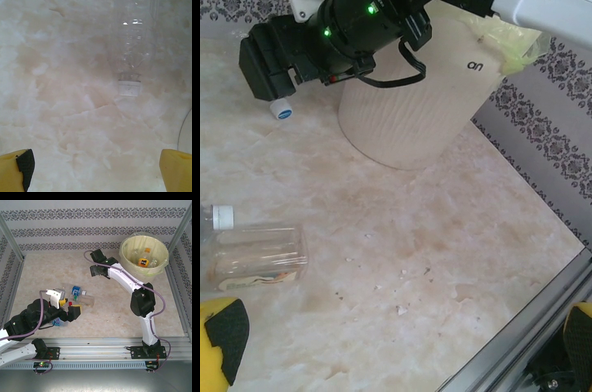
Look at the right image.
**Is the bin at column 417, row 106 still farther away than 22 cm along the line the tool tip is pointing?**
yes

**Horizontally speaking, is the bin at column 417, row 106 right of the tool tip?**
yes

